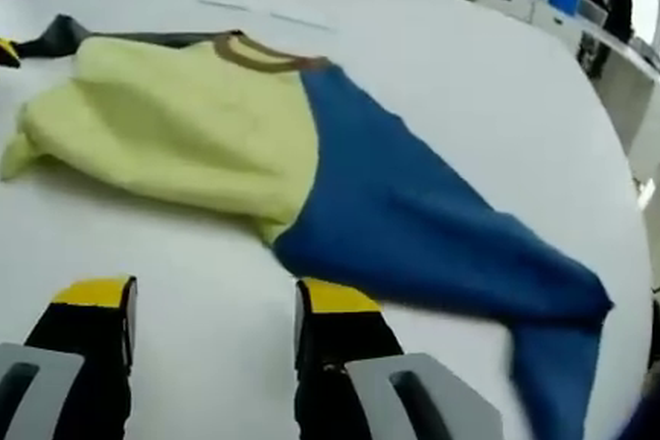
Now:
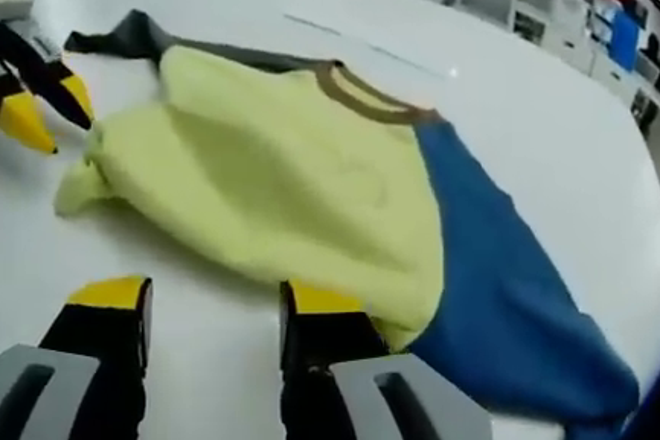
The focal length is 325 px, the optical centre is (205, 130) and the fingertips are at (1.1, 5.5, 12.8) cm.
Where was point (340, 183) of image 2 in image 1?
[223, 120]
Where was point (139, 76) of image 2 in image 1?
[64, 69]
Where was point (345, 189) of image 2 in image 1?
[226, 124]
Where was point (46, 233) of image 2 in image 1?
out of view
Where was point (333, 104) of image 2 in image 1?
[226, 64]
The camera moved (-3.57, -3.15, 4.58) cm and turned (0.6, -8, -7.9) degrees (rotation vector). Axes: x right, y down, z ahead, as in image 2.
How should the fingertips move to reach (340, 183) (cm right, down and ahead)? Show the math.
Match in image 1: (223, 120)
Lens distortion: too large to triangulate
Depth by eye ~ 16.1 cm
Right of the camera ~ 7.2 cm
Down from the camera ~ 2.8 cm
Offset = (right, down, depth) - fingertips = (7.2, 2.8, 16.1) - (1.1, 5.5, 12.8) = (6.1, -2.7, 3.3) cm
Between the fingers? no
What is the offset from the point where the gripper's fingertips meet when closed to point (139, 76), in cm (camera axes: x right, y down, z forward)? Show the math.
Match in image 1: (64, 69)
Lens distortion: too large to triangulate
Depth by eye ~ 33.0 cm
Right of the camera ~ -6.9 cm
Down from the camera ~ -5.6 cm
Offset = (right, down, depth) - fingertips = (-6.9, -5.6, 33.0) - (1.1, 5.5, 12.8) = (-8.0, -11.1, 20.2) cm
Between the fingers? no
